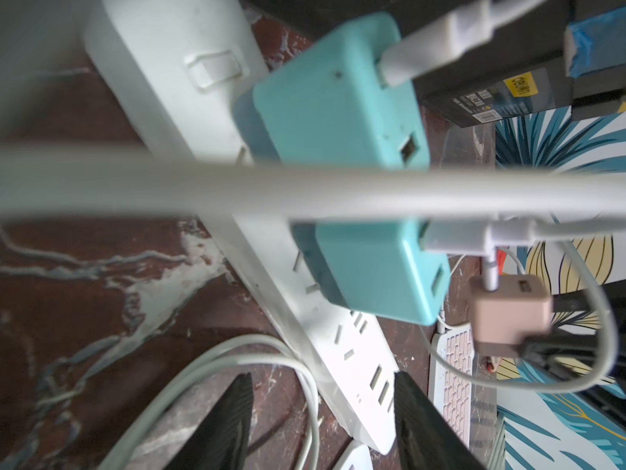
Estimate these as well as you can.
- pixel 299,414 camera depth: 14 cm
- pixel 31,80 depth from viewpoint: 7 cm
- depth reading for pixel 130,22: 6 cm
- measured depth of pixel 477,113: 25 cm
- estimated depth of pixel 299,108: 6 cm
